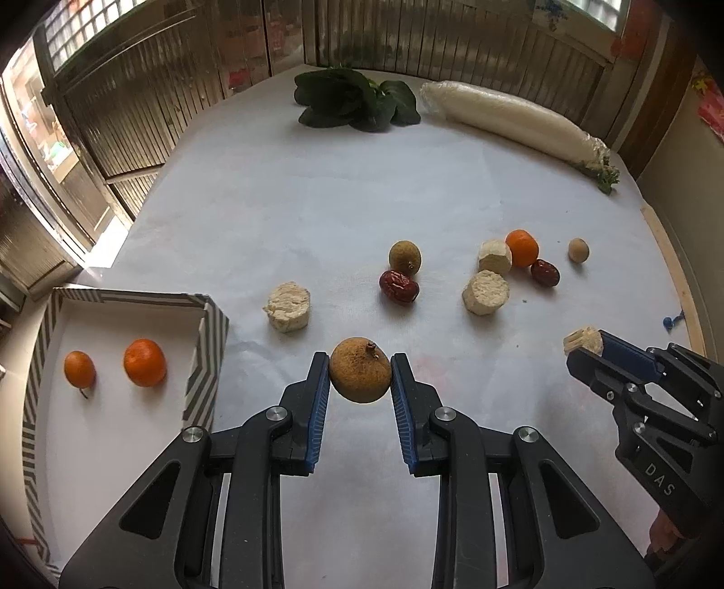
In this photo, of the round brown fruit at [360, 373] and the white radish at [524, 121], the more distant one is the white radish.
The real-world width of the round brown fruit at [360, 373] is close to 25mm.
The distance of the round brown fruit at [360, 373] from the white radish at [524, 121] is about 389mm.
